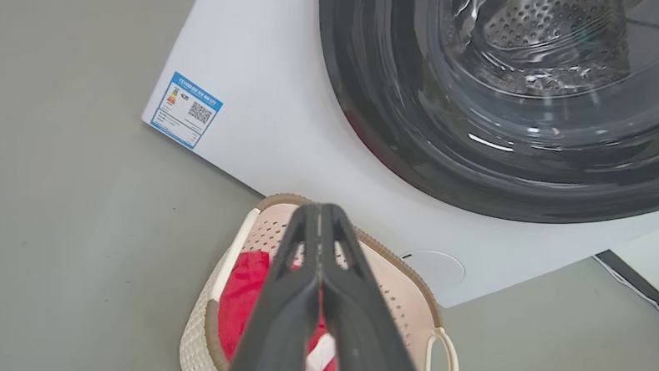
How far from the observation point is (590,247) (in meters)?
0.583

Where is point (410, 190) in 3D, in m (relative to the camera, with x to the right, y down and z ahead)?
(0.111, 0.007, 0.571)

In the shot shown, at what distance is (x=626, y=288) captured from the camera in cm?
114.3

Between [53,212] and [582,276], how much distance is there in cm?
113.5

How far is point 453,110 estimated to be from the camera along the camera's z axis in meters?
0.453

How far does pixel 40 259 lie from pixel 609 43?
644 mm

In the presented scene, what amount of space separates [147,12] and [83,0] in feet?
0.332

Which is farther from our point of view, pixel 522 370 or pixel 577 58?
pixel 522 370

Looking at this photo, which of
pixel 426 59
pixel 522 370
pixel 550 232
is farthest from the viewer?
pixel 522 370

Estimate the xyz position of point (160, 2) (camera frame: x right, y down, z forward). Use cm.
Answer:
(-31.7, -34.3, 73.6)

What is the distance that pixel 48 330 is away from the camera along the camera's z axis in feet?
1.361

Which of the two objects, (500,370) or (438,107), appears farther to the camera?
(500,370)

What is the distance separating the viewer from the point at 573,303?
0.963 metres

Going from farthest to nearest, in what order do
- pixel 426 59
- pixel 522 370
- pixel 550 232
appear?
1. pixel 522 370
2. pixel 550 232
3. pixel 426 59

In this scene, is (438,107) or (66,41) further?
(66,41)

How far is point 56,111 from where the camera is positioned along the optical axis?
53.4cm

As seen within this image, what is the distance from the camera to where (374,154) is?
50.9cm

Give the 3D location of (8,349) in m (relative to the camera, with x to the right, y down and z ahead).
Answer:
(-0.306, 0.157, 0.388)

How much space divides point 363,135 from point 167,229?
284mm

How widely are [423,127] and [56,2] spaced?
60.7 centimetres

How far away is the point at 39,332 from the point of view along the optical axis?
1.340 ft

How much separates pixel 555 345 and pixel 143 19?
101.9cm

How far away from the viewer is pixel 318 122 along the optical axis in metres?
0.516
